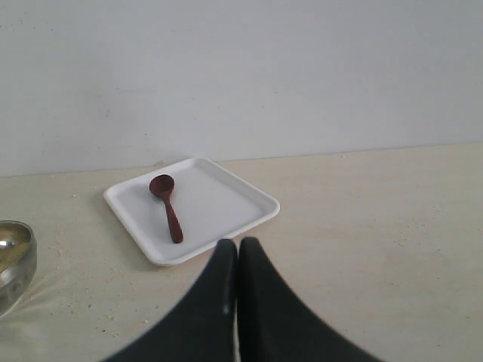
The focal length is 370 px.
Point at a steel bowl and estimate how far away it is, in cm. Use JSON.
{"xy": [17, 239], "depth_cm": 45.2}
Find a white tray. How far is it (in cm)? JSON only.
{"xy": [216, 205], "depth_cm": 55.7}
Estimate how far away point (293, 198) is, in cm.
55.6
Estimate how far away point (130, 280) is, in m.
0.430
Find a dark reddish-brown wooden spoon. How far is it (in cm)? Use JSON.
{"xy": [161, 186], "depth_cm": 60.5}
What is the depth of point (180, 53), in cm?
61.4
